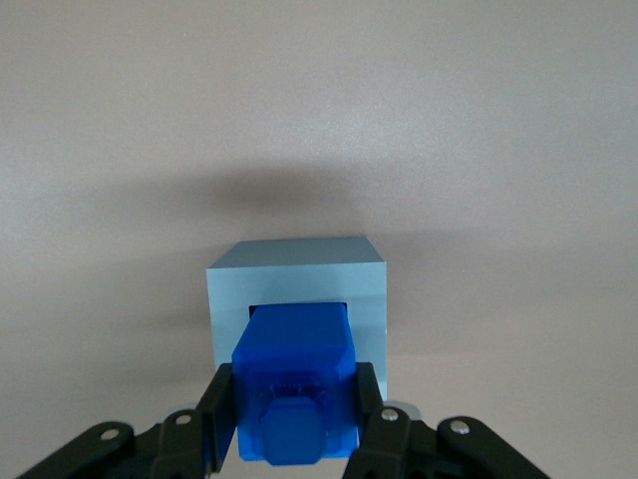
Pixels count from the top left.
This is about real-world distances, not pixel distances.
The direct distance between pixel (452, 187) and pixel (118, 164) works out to twenty-three centimetres.
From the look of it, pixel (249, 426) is fourteen centimetres from the camera.
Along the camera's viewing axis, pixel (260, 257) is twenty-two centimetres out.
